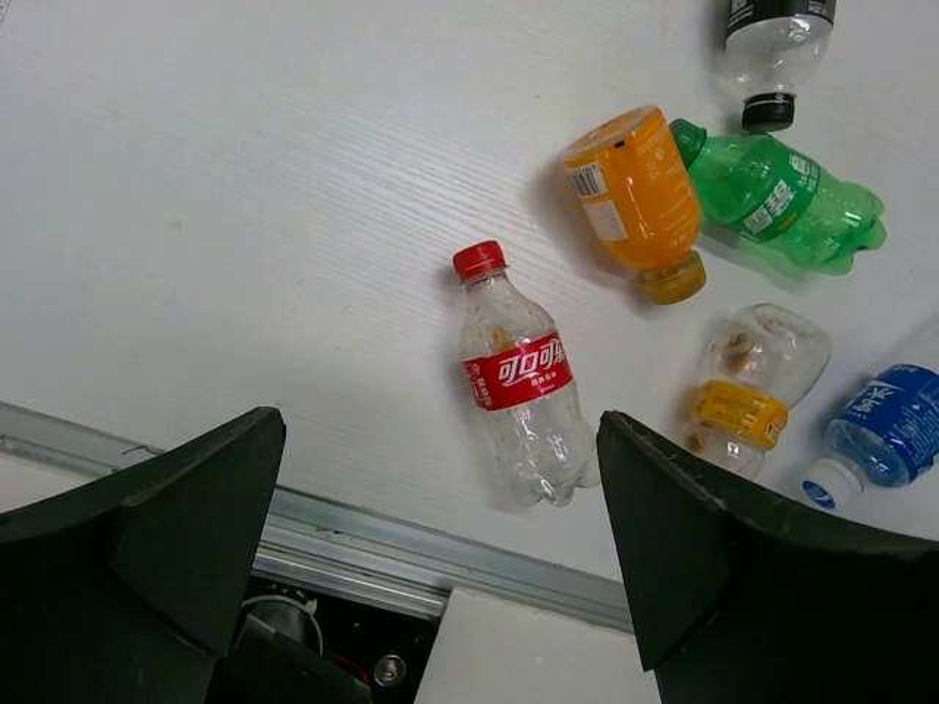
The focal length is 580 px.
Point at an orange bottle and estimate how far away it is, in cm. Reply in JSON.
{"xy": [627, 172], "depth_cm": 32.4}
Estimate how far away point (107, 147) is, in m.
0.329
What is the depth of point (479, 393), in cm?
33.5
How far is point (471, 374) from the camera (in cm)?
33.5
